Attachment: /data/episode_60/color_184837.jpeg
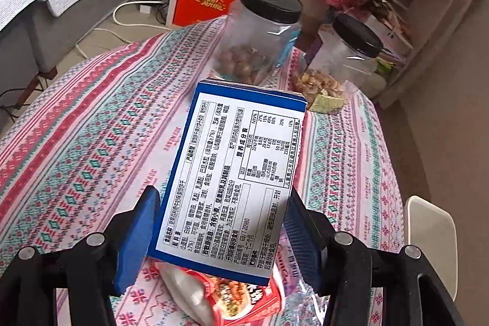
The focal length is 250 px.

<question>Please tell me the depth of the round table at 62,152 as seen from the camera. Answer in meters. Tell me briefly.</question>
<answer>Maybe 0.265 metres.</answer>
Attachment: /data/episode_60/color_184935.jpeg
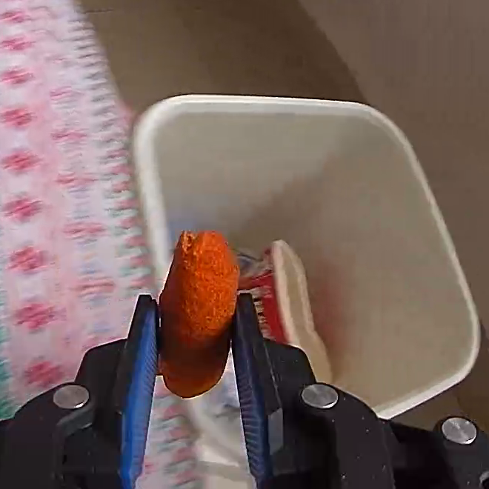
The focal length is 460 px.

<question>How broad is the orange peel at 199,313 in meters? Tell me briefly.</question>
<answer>Something like 0.019 metres.</answer>
